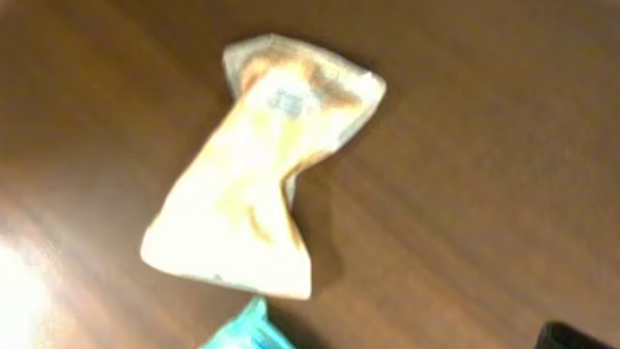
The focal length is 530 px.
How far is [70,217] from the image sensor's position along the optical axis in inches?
18.60

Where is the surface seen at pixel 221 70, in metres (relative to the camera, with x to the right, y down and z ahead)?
(-0.081, -0.094, 0.477)

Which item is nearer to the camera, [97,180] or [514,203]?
[514,203]

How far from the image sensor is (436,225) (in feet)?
1.46

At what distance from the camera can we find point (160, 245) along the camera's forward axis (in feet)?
1.47

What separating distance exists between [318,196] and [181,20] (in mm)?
208

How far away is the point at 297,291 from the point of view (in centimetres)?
43.3

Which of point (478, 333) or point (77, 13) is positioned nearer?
point (478, 333)

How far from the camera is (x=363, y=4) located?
47.3 cm

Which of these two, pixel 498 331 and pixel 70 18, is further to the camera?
pixel 70 18

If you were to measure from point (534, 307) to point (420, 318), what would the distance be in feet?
0.29

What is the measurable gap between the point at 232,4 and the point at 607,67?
0.33 meters

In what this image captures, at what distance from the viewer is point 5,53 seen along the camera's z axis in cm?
49.7

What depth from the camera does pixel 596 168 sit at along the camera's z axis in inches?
17.37

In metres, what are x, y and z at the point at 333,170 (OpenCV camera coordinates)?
(0.019, -0.004, 0.458)

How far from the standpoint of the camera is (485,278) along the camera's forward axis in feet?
1.44

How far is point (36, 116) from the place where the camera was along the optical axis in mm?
487

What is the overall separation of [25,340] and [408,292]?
1.127 feet

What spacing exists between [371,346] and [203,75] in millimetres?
277

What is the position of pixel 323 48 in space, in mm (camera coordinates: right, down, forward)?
(11, -112, 471)

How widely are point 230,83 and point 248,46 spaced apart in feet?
0.12
